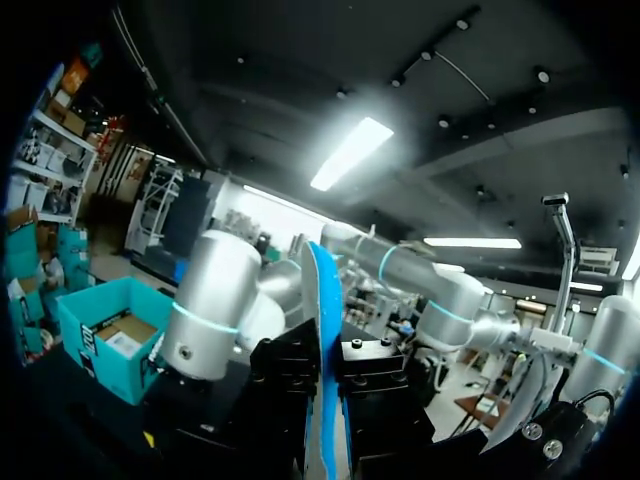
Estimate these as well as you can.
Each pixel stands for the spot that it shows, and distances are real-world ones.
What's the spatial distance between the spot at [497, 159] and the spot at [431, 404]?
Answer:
3.01 meters.
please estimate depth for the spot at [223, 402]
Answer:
0.43 meters.
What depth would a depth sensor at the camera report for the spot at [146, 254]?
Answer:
1.35 meters.
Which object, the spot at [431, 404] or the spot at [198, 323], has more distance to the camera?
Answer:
The spot at [431, 404].
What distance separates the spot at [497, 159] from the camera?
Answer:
1.79 meters.
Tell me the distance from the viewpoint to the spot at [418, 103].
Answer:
1.71 meters.
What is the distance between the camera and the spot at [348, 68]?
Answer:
1.59 meters.
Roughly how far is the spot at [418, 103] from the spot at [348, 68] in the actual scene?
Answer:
0.82 meters.
